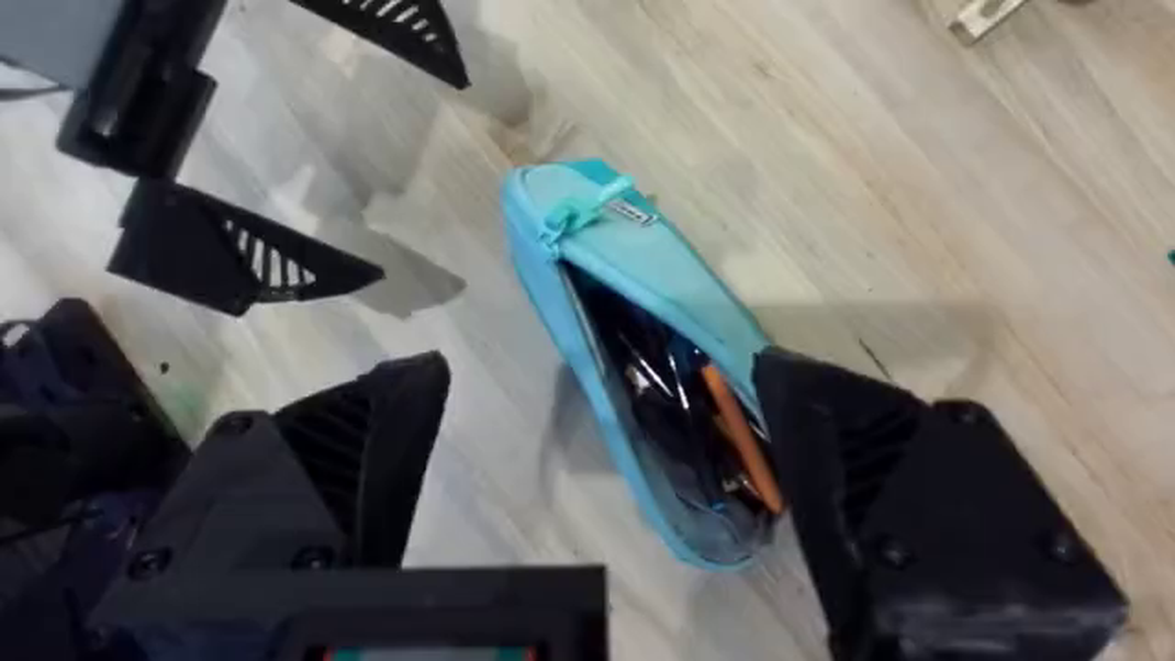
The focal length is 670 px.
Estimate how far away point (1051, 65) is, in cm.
35.7
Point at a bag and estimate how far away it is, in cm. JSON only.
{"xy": [625, 276], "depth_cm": 29.8}
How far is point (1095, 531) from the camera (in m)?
0.353
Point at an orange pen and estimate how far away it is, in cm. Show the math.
Location: (737, 441)
Edges: (703, 367), (779, 512)
Size in pixels = √((779 − 703)² + (512 − 367)²) = 164 px
Real size ≈ 8.2 cm
Distance = focal length × real size / size in pixels = 670 × 8.2 / 164 = 33.5 cm
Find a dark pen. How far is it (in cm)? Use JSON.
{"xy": [654, 375], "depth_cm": 35.3}
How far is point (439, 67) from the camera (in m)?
0.312
